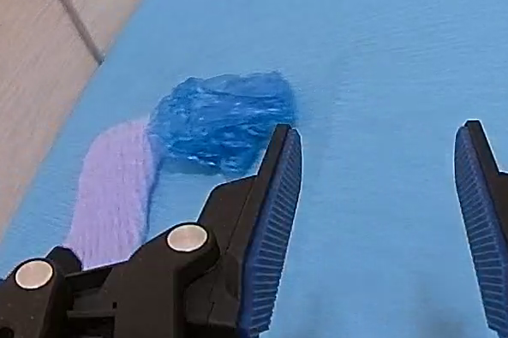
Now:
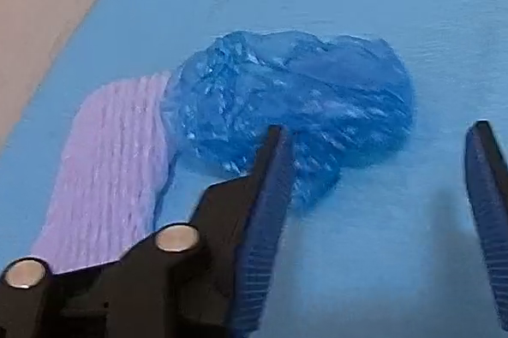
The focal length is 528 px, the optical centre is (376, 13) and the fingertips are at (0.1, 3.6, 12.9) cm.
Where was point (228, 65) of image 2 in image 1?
[186, 96]
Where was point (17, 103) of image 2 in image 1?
[38, 158]
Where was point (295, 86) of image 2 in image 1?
[226, 101]
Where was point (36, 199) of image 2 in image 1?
[59, 220]
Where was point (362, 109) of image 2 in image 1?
[264, 109]
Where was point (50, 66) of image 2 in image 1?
[61, 130]
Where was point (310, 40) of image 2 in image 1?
[235, 78]
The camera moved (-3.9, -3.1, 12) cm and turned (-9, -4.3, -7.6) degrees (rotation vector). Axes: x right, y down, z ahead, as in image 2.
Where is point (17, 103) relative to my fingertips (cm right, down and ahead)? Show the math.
Same point in image 1: (38, 158)
Lens distortion: too large to triangulate
Estimated depth ≈ 26.5 cm
Right of the camera ≈ -22.0 cm
Down from the camera ≈ 5.5 cm
From the fingertips = (right, down, depth) - fingertips = (-22.0, 5.5, 26.5) - (0.1, 3.6, 12.9) = (-22.1, 1.9, 13.6) cm
If I closed now, would that point be between the fingertips? no
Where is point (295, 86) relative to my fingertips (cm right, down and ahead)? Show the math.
Same point in image 1: (226, 101)
Lens distortion: small
Corrected for the turn = (226, 101) rotated by (9, 4.3, 7.6) degrees = (265, -1)
Disparity in y = -1 - 86 = -87 px
Pixels from centre = -1 - 13 = -14 px
Depth = (focal length · move down - pixels from centre · move ahead) / disparity = (528 · (-3.1) - (-14) · 12) / (-87) = (-1636.8 - (-168)) / (-87) = -1468.8 / (-87) = 16.9 cm
Right of the camera = (x - centre x) · depth / focal length = (295 - 376) · 16.9 / 528 = -2.6 cm
Down from the camera = (y - centre y) · depth / focal length = (86 - 13) · 16.9 / 528 = 2.3 cm
From the fingertips = (right, down, depth) - fingertips = (-2.6, 2.3, 16.9) - (0.1, 3.6, 12.9) = (-2.7, -1.3, 4.0) cm
If I closed now, would that point be between the fingertips? no
